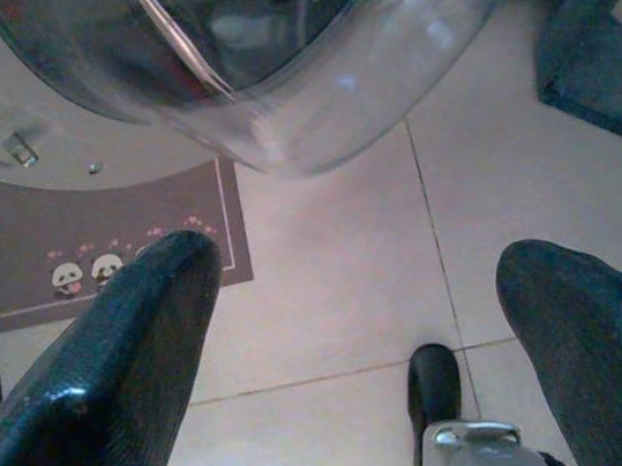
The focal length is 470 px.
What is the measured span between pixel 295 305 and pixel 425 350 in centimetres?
19.2

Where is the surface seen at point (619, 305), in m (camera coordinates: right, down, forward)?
(0.045, 0.011, 0.066)

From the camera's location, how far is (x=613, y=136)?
2.238 ft

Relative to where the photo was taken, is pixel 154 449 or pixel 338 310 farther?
pixel 338 310

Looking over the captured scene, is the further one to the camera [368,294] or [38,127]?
[368,294]

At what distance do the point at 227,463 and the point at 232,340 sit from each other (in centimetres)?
16.6

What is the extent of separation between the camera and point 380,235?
2.247 ft

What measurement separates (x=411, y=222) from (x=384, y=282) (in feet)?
0.314

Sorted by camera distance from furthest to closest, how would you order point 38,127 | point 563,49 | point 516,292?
1. point 563,49
2. point 38,127
3. point 516,292

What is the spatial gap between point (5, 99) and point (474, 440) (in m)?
0.353

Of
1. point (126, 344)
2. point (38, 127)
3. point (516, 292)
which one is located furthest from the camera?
point (38, 127)

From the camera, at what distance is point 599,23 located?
621mm

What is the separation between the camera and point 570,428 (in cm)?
7.7

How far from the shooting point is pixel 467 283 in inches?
25.98

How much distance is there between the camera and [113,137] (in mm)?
323

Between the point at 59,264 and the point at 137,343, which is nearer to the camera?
the point at 137,343

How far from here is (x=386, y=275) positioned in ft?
2.214

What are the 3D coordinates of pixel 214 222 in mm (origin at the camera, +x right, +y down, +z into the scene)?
(-149, -17, 736)

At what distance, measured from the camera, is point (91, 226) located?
763 mm

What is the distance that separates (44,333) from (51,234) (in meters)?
0.154

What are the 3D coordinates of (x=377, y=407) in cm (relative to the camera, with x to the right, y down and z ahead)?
(9.3, 24.1, 64.9)

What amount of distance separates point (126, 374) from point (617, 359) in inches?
2.61

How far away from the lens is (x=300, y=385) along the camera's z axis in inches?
26.23
